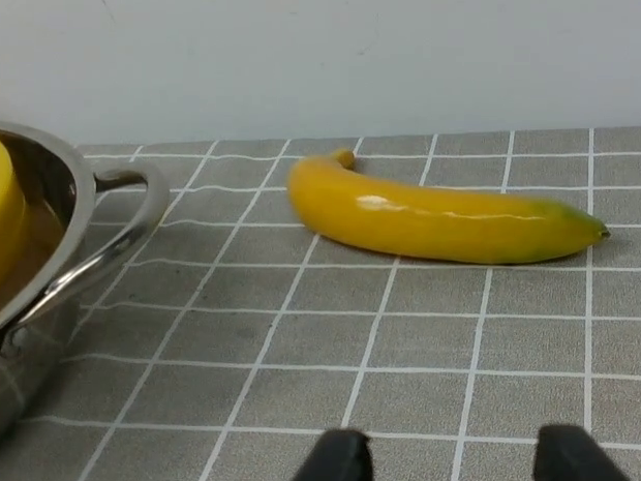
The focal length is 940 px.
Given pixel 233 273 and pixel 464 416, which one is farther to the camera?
pixel 233 273

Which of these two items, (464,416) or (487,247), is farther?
(487,247)

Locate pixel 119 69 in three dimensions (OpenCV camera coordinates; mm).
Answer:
(-123, -106, 600)

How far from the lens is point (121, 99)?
614 mm

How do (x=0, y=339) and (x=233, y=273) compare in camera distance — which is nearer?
(x=0, y=339)

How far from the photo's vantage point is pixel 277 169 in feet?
1.830

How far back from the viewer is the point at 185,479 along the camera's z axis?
0.357 meters

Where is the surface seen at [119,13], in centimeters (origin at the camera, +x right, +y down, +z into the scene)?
(-11.8, -13.5, 57.7)

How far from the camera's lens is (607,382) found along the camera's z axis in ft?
1.175

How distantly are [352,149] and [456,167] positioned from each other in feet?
0.235

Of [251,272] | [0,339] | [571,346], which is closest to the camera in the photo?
[0,339]

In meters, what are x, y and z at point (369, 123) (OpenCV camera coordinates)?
(0.030, -0.072, 0.576)

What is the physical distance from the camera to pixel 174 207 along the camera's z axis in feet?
1.767

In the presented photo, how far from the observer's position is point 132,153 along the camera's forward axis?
0.611 m

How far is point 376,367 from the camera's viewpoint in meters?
0.391

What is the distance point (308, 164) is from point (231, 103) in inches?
4.75

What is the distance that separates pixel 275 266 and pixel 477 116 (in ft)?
0.552

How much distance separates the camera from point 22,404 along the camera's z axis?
1.218ft

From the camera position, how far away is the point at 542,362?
0.375 meters

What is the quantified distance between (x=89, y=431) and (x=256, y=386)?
68 mm

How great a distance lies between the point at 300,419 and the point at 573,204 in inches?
7.52

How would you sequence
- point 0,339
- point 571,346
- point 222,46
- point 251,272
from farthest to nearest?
point 222,46 > point 251,272 > point 571,346 > point 0,339

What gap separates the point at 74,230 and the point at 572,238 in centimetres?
21.5
